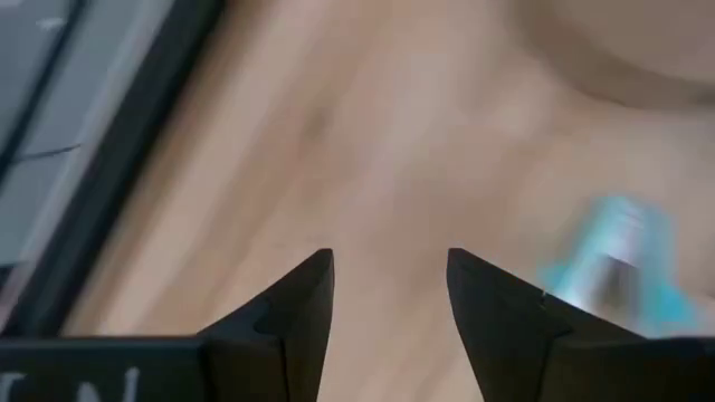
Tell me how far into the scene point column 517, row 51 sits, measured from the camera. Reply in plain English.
16.7 centimeters or so.
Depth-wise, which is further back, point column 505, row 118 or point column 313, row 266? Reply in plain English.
Point column 505, row 118 is more distant.
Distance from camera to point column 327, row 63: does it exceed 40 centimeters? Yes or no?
no
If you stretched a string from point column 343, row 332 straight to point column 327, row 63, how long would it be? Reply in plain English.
About 13.6 centimeters, straight-line.
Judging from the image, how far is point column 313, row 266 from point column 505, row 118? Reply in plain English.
Roughly 12.5 centimeters.
